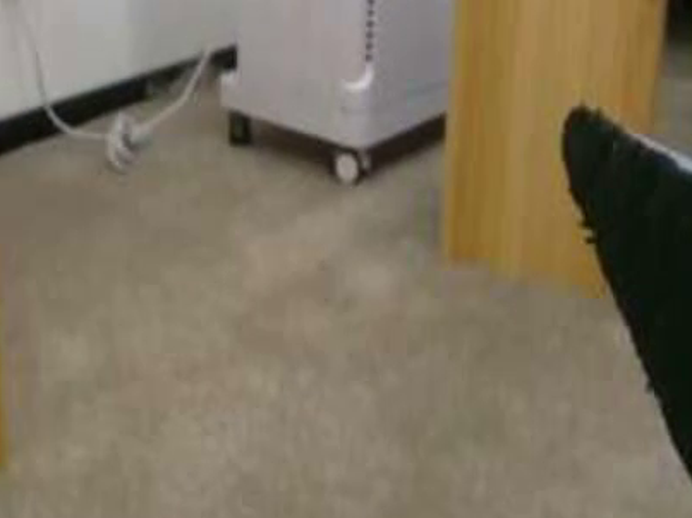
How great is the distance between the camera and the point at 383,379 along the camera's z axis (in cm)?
93.4

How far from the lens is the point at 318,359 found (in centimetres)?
95.4

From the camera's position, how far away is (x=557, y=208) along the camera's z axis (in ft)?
3.636

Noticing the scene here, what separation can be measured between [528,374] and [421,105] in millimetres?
568

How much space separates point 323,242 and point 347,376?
0.287 metres

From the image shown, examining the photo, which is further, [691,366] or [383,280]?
[383,280]

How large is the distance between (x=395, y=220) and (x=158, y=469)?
22.85 inches

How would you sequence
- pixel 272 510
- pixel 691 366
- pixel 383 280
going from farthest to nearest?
pixel 383 280
pixel 272 510
pixel 691 366

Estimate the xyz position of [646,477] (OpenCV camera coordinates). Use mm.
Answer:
(261, 144, 839)

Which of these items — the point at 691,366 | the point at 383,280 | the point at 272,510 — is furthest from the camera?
the point at 383,280

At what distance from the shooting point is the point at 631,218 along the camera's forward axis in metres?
0.123

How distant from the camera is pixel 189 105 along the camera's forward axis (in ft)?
5.542

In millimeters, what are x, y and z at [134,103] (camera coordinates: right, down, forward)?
(-444, -244, 1694)

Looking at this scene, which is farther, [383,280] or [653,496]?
[383,280]

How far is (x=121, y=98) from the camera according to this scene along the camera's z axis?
5.441ft

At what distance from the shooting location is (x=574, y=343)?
1.024 metres

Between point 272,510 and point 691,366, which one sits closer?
point 691,366

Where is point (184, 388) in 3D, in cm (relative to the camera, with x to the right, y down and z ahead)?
(-17.4, 10.4, 88.7)

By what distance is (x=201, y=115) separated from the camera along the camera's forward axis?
1648 millimetres

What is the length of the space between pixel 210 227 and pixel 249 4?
0.355m

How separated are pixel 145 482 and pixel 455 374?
36.0 cm

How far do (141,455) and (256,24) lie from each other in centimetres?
75.6

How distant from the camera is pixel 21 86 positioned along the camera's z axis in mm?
1445
